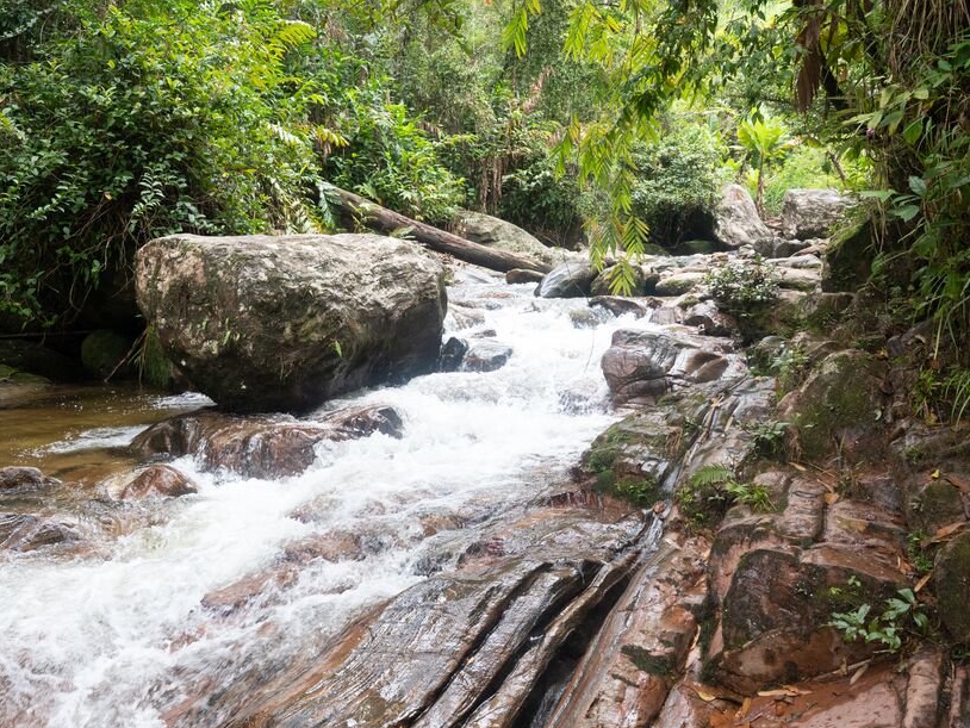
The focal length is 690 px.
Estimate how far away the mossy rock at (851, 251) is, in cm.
364.6
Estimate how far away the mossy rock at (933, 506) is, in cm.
228.9
